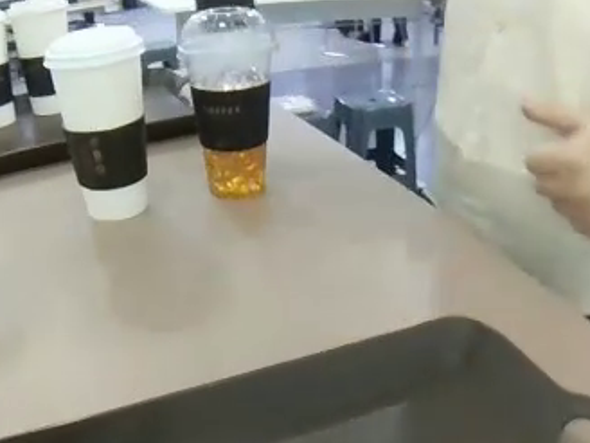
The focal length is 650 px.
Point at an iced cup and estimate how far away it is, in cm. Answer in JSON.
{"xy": [227, 40], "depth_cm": 53.2}
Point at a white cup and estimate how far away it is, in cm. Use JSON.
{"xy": [40, 20], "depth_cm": 82.0}
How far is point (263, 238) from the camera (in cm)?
55.2
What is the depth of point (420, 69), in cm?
432.2
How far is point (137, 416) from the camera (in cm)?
34.2
